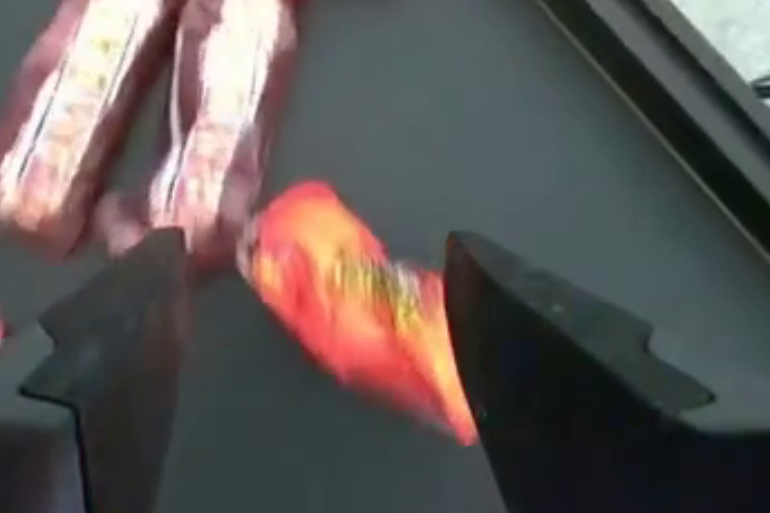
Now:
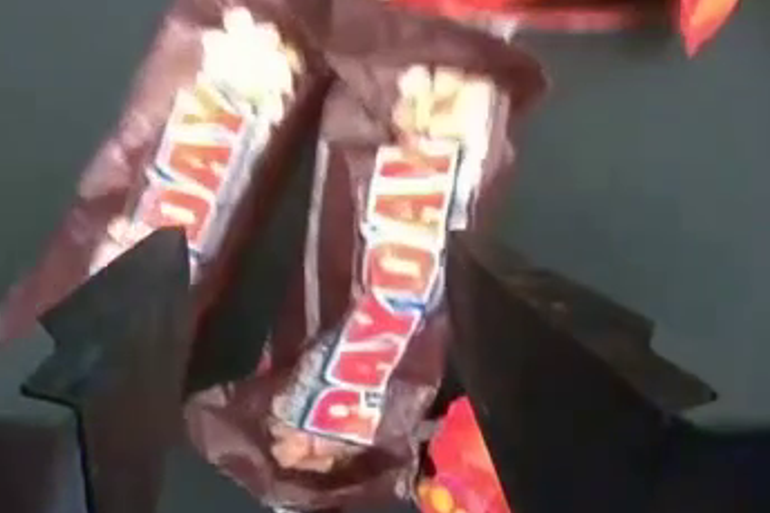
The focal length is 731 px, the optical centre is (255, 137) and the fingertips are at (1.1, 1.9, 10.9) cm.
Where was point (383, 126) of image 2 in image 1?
[215, 19]
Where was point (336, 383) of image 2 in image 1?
[189, 170]
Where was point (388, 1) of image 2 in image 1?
out of view
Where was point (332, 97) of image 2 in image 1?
[185, 6]
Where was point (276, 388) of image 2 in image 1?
[152, 176]
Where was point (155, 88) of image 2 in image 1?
out of view
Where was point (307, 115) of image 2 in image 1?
[171, 19]
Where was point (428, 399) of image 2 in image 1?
[253, 195]
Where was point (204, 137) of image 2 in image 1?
[106, 31]
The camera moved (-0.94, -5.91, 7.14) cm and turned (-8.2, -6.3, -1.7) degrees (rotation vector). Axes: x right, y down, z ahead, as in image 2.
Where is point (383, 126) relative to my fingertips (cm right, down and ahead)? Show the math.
Same point in image 1: (215, 19)
Lens distortion: small
Without the rotation = (215, 19) rotated by (8.2, 6.3, 1.7) degrees = (301, -92)
Disparity in y = -92 − 126 = -218 px
Pixels from centre = -92 − 137 = -229 px
Depth = (focal length × move down − pixels from centre × move ahead) ÷ disparity = (731 × (-5.91) − (-229) × 7.14) ÷ (-218) = (-4320.21 − (-1635.06)) ÷ (-218) = -2685.15 ÷ (-218) = 12.3 cm
Right of the camera = (x − centre x) × depth ÷ focal length = (383 − 255) × 12.3 ÷ 731 = 2.2 cm
Down from the camera = (y − centre y) × depth ÷ focal length = (126 − 137) × 12.3 ÷ 731 = -0.2 cm
Offset = (right, down, depth) − fingertips = (2.2, -0.2, 12.3) − (1.1, 1.9, 10.9) = (1.1, -2.1, 1.4) cm
If I closed now, would that point be between the fingertips? no
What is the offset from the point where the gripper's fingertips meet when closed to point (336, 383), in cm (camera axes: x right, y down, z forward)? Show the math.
Same point in image 1: (189, 170)
Lens distortion: small
Without the rotation = (189, 170) rotated by (8.2, 6.3, 1.7) degrees = (270, 64)
Disparity in y = 64 − 383 = -319 px
Pixels from centre = 64 − 137 = -73 px
Depth = (focal length × move down − pixels from centre × move ahead) ÷ disparity = (731 × (-5.91) − (-73) × 7.14) ÷ (-319) = (-4320.21 − (-521.22)) ÷ (-319) = -3798.99 ÷ (-319) = 11.9 cm
Right of the camera = (x − centre x) × depth ÷ focal length = (336 − 255) × 11.9 ÷ 731 = 1.3 cm
Down from the camera = (y − centre y) × depth ÷ focal length = (383 − 137) × 11.9 ÷ 731 = 4.0 cm
Offset = (right, down, depth) − fingertips = (1.3, 4.0, 11.9) − (1.1, 1.9, 10.9) = (0.2, 2.1, 1.0) cm
If I closed now, would that point be between the fingertips? no
